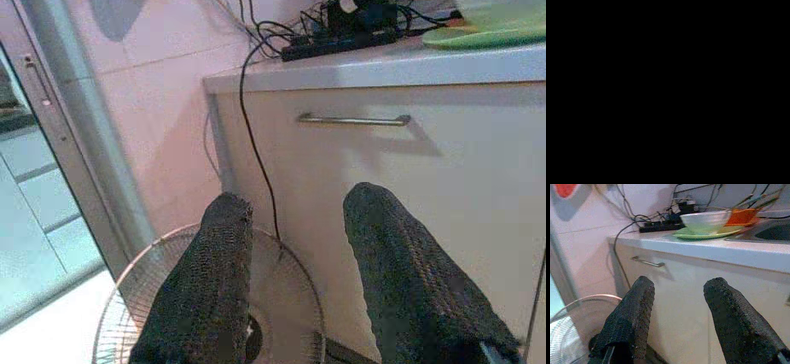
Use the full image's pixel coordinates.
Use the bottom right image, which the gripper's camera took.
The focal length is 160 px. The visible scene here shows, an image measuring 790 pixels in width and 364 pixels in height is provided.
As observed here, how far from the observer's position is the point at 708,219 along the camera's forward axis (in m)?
0.418

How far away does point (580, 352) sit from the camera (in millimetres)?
637

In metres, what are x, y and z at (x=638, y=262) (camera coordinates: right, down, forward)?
(-0.137, -0.050, 0.669)

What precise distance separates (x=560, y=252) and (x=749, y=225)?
0.850 metres

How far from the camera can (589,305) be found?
0.781m

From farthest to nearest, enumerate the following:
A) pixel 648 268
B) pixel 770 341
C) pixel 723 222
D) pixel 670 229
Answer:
pixel 670 229
pixel 648 268
pixel 723 222
pixel 770 341

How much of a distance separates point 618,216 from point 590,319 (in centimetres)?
55.2

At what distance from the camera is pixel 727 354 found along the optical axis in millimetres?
75

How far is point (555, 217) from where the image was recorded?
0.694m

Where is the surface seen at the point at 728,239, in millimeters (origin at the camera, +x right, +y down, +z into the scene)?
(146, -87, 386)

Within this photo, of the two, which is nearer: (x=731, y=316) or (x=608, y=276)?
(x=731, y=316)

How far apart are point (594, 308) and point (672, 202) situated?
2.623 feet

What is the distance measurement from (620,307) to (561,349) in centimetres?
76.3

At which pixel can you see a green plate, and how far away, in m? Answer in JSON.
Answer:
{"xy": [701, 233], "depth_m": 0.462}

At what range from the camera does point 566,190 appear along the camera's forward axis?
0.595m

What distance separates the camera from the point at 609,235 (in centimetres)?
83.4

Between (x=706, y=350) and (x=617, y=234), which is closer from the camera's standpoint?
(x=706, y=350)

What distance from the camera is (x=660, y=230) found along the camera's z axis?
0.781m

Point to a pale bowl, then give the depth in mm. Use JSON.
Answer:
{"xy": [705, 222], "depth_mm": 428}
